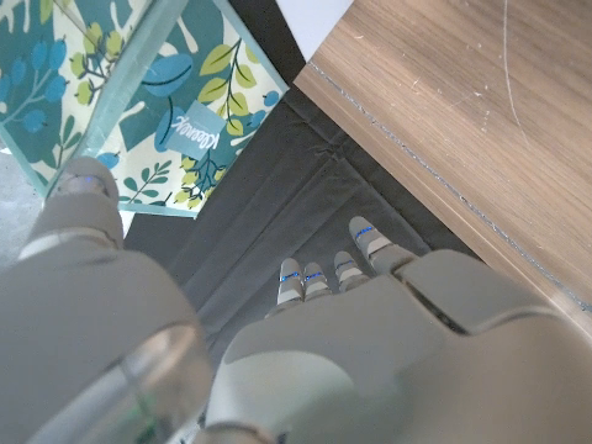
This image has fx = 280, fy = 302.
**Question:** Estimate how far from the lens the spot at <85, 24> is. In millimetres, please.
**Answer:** That's 136 millimetres.

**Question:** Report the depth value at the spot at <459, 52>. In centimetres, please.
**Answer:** Maybe 16.9 centimetres.

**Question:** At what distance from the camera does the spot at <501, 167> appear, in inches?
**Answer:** It's about 9.1 inches away.

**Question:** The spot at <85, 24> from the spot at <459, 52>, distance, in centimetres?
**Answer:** My estimate is 20.3 centimetres.

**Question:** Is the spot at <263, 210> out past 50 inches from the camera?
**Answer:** nope

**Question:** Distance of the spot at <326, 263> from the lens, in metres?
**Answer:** 0.708 metres or so.

